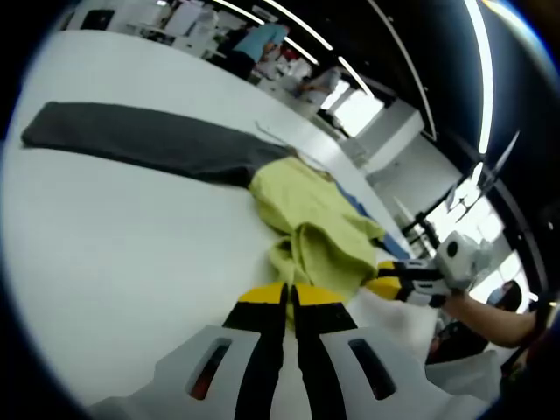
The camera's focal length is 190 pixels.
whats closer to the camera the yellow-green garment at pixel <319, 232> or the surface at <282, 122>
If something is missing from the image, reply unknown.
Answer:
The yellow-green garment at pixel <319, 232>
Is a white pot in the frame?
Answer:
Nope
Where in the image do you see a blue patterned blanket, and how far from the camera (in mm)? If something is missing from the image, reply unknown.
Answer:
unknown
